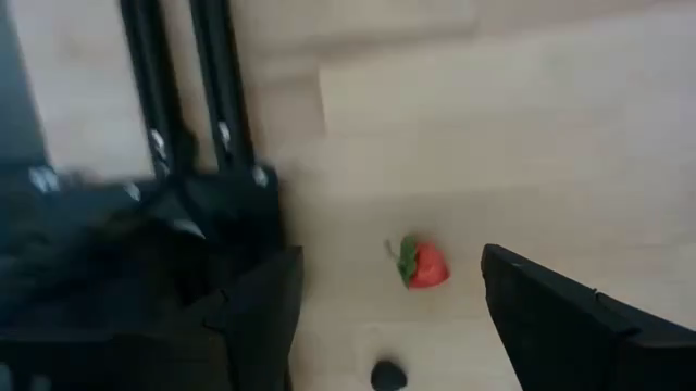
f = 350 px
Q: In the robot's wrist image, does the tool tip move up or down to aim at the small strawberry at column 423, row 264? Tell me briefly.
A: I'd say down.
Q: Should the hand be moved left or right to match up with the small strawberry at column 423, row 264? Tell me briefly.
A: I'd say right.
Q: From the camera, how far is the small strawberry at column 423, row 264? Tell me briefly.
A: Roughly 23.0 cm from the viewpoint.
